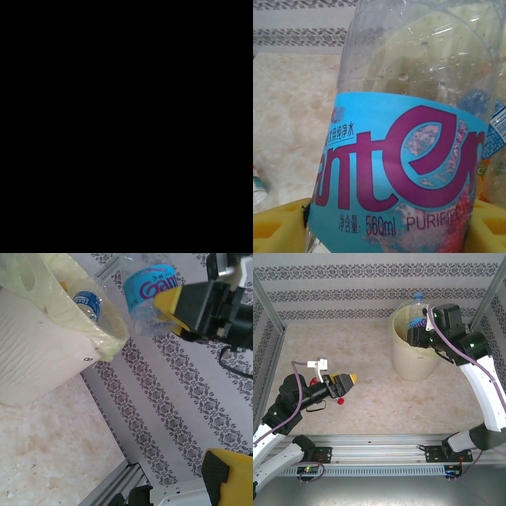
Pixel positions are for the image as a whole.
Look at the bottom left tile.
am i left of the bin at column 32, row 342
No.

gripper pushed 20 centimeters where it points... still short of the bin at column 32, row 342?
Yes.

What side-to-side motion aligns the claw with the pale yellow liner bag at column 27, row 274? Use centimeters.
Should be 11 centimeters to the left.

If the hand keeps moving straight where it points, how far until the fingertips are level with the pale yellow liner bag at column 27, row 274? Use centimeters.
Estimated 29 centimeters.

